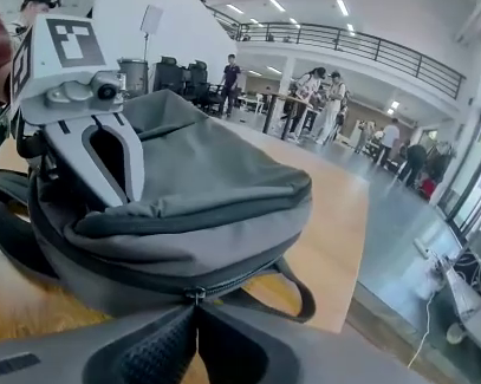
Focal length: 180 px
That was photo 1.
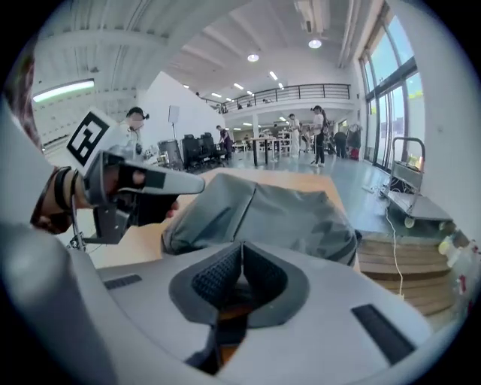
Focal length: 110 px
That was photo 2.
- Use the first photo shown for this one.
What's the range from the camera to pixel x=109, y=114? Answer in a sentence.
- The distance between the lens and pixel x=109, y=114 is 15 cm.
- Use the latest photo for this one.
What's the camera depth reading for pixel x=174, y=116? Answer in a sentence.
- The estimated depth of pixel x=174, y=116 from the camera is 233 cm.
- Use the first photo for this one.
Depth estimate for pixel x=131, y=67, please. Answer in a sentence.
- The camera is separated from pixel x=131, y=67 by 248 cm.
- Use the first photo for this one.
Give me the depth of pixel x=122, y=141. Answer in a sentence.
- Pixel x=122, y=141 lies at roughly 15 cm from the camera.
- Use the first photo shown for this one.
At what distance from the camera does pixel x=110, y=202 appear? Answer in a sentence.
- The camera sees pixel x=110, y=202 at a depth of 12 cm.
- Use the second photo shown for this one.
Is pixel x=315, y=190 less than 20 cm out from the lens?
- no
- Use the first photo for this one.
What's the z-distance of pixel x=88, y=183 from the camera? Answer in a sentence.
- Measured from the camera, pixel x=88, y=183 is 11 cm away.
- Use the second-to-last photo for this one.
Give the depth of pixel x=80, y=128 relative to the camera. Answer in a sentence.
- Pixel x=80, y=128 is at a depth of 11 cm.
